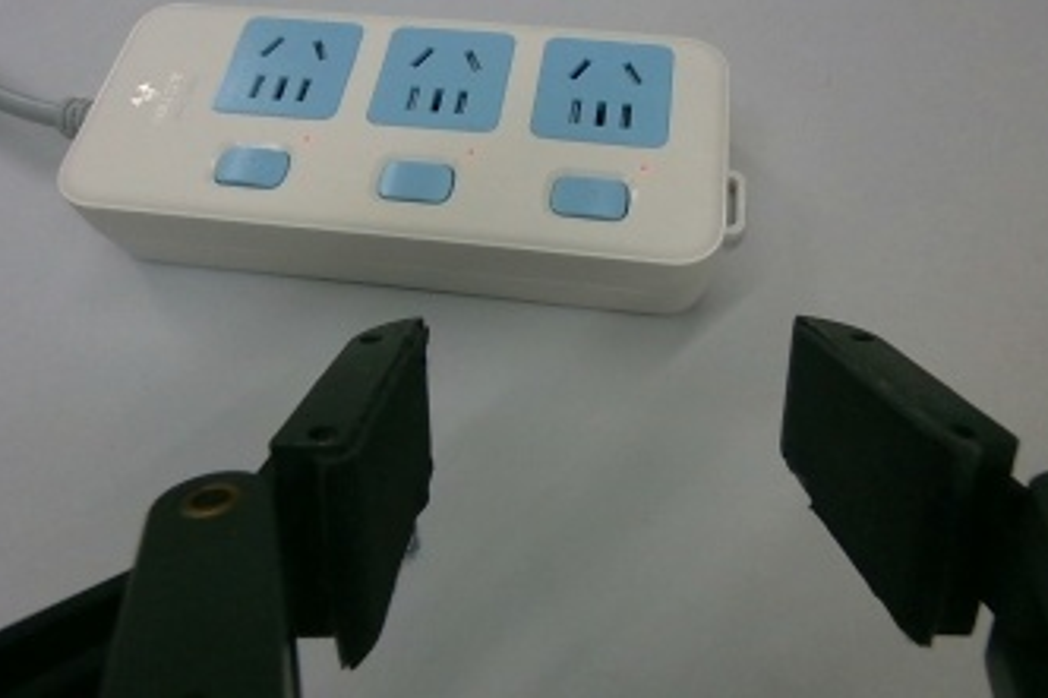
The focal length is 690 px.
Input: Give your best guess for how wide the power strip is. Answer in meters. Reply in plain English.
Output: Close to 0.073 m.
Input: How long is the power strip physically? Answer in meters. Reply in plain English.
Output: Roughly 0.179 m at its longest.
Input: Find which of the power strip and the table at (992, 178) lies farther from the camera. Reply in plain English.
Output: That's the table.
